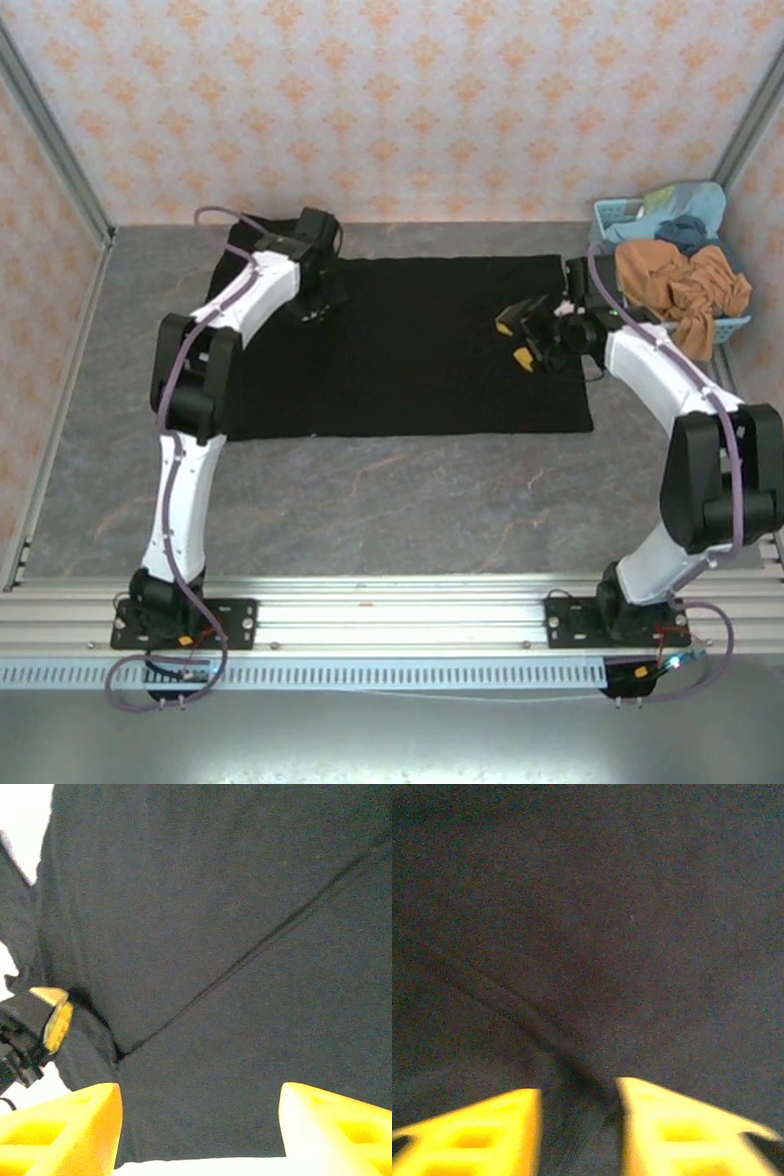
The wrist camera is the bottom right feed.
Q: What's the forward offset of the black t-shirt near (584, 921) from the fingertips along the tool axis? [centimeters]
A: 4cm
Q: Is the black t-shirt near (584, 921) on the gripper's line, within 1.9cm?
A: no
